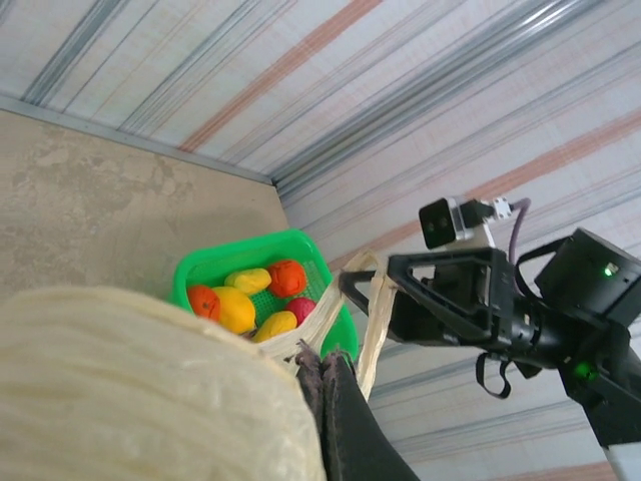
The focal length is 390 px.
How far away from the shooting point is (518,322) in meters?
0.308

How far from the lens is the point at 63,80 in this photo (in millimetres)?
520

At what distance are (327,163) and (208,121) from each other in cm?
32.6

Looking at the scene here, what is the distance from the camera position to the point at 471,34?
0.734 meters

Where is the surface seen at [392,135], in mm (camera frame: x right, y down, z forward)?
(170, -229, 876)

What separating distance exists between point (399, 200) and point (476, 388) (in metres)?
0.412

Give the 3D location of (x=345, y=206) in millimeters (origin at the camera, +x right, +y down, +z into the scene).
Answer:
(67, -73, 925)

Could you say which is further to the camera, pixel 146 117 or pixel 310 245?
pixel 310 245

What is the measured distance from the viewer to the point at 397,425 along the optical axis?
834mm

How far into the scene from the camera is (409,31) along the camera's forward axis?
67.1 cm

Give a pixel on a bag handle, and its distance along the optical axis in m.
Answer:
(375, 326), 0.294 m

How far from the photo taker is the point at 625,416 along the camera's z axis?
30.3 centimetres

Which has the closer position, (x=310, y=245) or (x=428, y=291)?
(x=428, y=291)

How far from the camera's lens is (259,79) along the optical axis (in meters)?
0.658

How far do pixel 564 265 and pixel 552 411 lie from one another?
52.6 cm

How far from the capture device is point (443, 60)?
2.558 feet

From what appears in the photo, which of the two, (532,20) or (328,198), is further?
(328,198)

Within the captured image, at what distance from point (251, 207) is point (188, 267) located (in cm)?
36.2
